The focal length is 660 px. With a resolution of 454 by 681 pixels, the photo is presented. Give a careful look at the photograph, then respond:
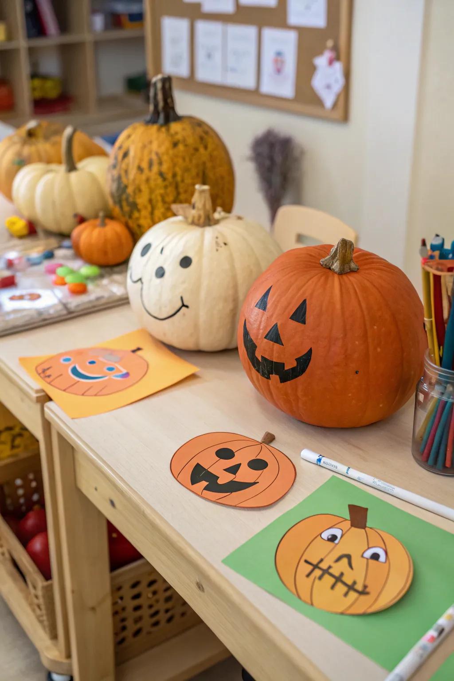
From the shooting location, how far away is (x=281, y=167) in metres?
3.15

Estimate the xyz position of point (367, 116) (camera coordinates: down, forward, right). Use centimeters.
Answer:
(-93, 277, 59)

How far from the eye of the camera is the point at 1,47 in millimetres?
3744

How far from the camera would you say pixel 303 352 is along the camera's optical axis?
0.83 m

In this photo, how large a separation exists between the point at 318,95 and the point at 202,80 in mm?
860

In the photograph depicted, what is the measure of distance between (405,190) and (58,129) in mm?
1497

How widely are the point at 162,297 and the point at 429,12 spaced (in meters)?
1.92

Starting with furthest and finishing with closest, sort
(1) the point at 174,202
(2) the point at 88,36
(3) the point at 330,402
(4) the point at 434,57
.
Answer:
1. (2) the point at 88,36
2. (4) the point at 434,57
3. (1) the point at 174,202
4. (3) the point at 330,402

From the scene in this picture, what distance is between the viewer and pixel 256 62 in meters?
3.21

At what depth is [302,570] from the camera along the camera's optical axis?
2.16 feet

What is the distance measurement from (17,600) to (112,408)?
725mm

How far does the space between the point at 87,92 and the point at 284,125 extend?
5.40ft

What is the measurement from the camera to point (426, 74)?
97.2 inches

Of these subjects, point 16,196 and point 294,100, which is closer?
point 16,196

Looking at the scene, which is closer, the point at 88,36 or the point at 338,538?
the point at 338,538

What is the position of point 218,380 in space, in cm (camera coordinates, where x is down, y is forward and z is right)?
(6, 102, -1)

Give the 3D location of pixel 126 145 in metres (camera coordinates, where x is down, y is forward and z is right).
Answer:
(-0.40, 1.36, -0.21)

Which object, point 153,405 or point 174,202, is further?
point 174,202

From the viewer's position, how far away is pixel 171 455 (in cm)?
83

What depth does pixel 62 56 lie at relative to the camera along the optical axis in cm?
430

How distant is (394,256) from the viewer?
9.17ft

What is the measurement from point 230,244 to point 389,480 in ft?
1.48

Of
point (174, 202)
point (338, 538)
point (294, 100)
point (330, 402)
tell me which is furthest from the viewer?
point (294, 100)
